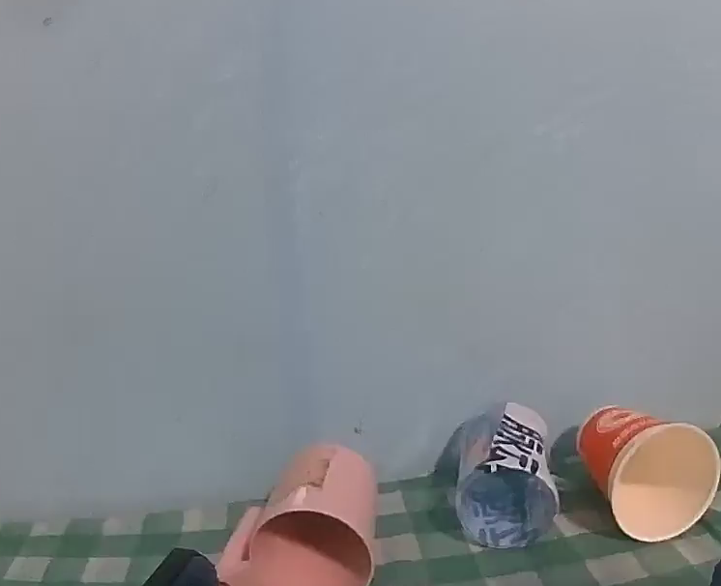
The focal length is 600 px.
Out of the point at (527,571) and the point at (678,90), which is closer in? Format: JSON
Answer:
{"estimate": "point at (527,571)"}
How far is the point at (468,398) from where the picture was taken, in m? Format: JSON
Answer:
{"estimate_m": 0.469}
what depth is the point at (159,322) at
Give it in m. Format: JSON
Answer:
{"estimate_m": 0.423}
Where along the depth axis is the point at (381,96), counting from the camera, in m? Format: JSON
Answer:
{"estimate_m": 0.413}
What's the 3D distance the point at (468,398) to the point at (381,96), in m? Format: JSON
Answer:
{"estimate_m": 0.246}
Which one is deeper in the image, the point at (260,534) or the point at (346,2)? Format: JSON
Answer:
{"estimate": "point at (346,2)"}
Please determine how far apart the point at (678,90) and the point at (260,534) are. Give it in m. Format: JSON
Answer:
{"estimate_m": 0.473}
